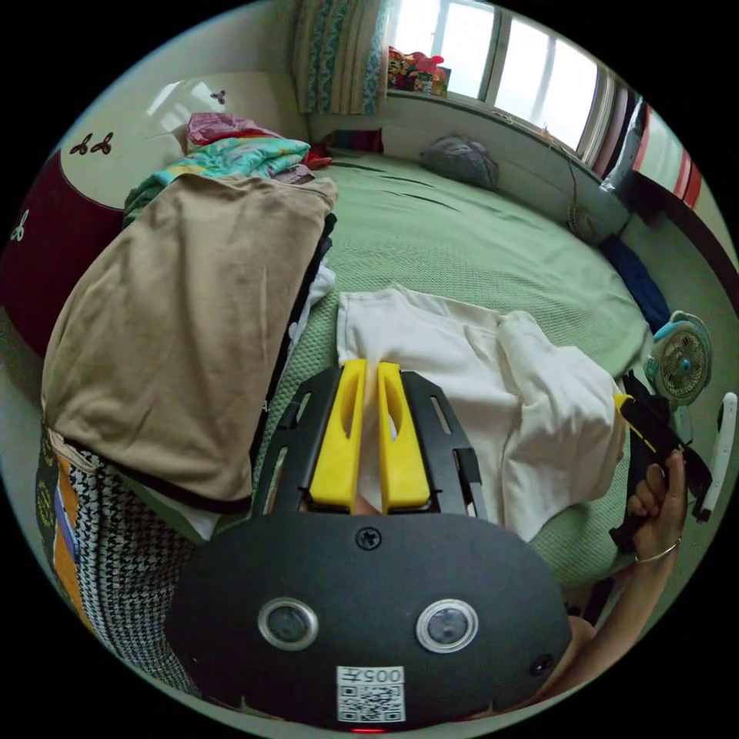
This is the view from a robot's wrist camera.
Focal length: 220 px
**Depth reading at the spot at (338, 292)?
(A) 54.1cm
(B) 27.0cm**
B

**Is the spot at (315, 439) farther from the camera than the spot at (214, 298), or is it the other way around?
(A) the spot at (214, 298)
(B) the spot at (315, 439)**
A

**Where along the depth axis is the spot at (401, 482), counting from the camera?
(A) 13.0cm
(B) 6.6cm**
B

**What's the depth of the spot at (198, 288) in this frame?
(A) 36.3cm
(B) 60.2cm
(C) 13.2cm
(D) 21.9cm**
C

**The spot at (336, 291) is how far from the camera?
(A) 49.5cm
(B) 90.9cm
(C) 14.7cm
(D) 27.0cm**
D

**What's the camera's distance to the spot at (460, 282)?
(A) 31.1cm
(B) 17.5cm**
A

**Give the 3D distance separating the spot at (460, 282) and the spot at (315, 439).
(A) 33.3cm
(B) 52.6cm**
A

**How long would a straight line from the spot at (401, 482) to the spot at (338, 292) be?
(A) 25.5cm
(B) 56.0cm
(C) 123.2cm**
A

